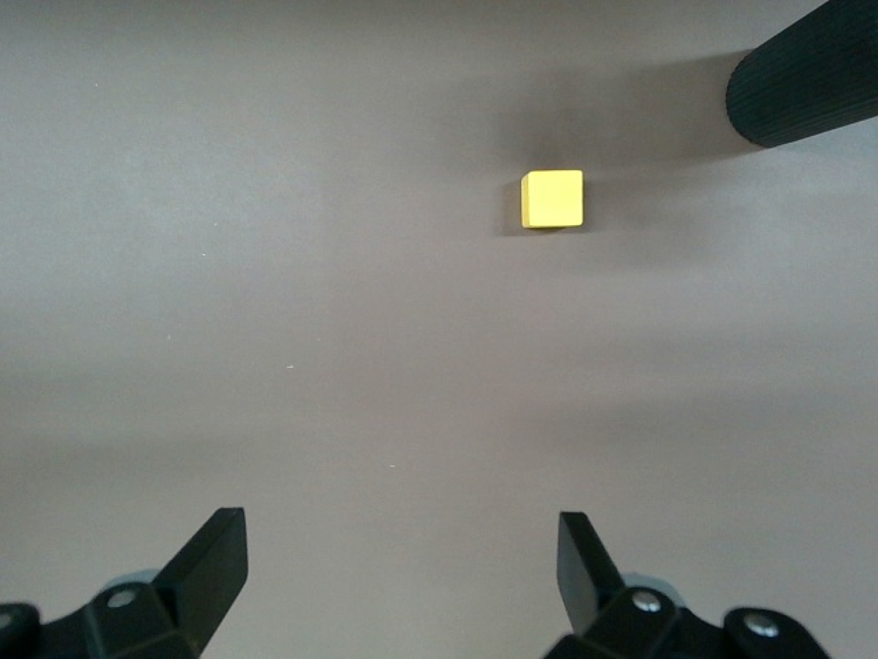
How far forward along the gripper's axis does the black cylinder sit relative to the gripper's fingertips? Roughly 25.4 centimeters
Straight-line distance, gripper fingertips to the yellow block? Roughly 38.4 centimeters
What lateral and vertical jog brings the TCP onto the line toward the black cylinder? 28.9 centimeters to the right / 22.3 centimeters up
